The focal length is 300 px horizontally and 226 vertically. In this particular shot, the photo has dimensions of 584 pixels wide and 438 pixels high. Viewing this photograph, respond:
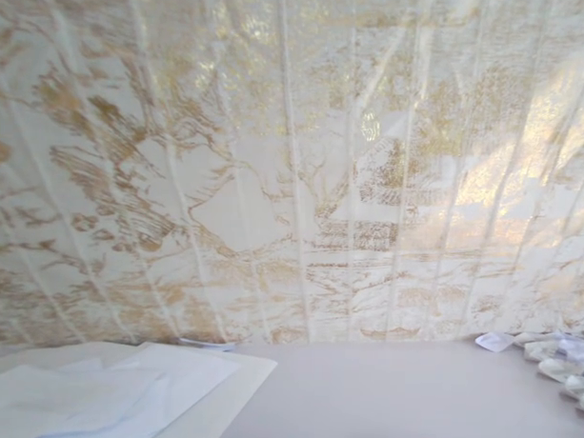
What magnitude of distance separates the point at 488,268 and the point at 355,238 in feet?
0.730

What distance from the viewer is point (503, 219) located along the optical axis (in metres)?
0.356

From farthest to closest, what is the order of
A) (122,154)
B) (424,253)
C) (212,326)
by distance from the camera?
(212,326)
(122,154)
(424,253)

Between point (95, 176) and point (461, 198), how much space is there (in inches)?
16.67

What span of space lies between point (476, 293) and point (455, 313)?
0.062 meters

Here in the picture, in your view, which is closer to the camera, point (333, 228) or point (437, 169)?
point (437, 169)

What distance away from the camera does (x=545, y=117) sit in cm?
29.7

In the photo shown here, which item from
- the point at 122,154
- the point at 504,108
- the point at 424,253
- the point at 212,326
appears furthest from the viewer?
the point at 212,326

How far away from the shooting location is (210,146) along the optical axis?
0.403 meters

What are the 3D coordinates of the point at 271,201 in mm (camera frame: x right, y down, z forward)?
(-19, -28, 410)

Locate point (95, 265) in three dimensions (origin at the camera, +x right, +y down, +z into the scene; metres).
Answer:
(-0.238, 0.088, 0.501)

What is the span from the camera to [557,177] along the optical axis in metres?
0.325

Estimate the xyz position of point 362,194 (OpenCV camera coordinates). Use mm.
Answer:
(87, -42, 379)

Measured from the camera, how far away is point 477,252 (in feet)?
1.254

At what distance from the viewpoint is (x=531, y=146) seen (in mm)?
313

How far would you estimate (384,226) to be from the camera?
387mm

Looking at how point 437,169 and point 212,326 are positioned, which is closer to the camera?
point 437,169

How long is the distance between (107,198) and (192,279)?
15.6 centimetres

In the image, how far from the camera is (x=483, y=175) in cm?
33.5

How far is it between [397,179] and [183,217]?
271 mm

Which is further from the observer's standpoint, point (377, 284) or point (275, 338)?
point (275, 338)

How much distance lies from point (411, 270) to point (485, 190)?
18.4 centimetres

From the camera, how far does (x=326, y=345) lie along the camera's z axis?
1.659ft
